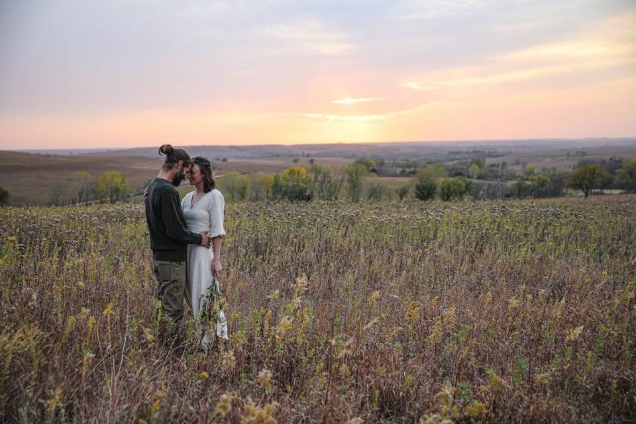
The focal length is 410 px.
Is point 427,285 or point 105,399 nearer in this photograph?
point 105,399

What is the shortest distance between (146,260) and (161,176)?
3.83 m

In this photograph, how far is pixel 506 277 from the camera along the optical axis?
7.62m

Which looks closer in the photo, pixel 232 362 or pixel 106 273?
pixel 232 362

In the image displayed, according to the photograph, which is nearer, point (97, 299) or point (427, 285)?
point (97, 299)

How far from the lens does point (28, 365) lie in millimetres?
3574

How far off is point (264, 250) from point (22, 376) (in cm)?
568

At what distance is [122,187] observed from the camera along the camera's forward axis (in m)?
61.3

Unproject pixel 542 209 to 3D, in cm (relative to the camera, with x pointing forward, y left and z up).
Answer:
(1495, -829, 9)

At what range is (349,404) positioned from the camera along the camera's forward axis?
3521 millimetres

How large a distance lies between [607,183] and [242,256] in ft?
182

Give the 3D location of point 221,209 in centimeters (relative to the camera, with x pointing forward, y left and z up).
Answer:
(475, 113, 3)

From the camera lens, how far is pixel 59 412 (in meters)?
3.17

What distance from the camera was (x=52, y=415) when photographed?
2.71 meters

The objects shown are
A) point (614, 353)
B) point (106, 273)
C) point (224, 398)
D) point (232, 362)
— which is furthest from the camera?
point (106, 273)

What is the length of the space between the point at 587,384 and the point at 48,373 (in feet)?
17.2

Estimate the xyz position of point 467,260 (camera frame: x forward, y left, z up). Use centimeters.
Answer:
(832, -307, -100)

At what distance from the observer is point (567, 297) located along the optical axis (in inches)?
260

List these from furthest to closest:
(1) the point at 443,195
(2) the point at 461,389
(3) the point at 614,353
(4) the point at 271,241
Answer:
(1) the point at 443,195 > (4) the point at 271,241 > (3) the point at 614,353 > (2) the point at 461,389

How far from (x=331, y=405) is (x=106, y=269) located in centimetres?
486

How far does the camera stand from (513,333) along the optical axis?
498 cm

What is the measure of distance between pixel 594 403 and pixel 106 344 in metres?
4.95

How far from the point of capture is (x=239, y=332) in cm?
404
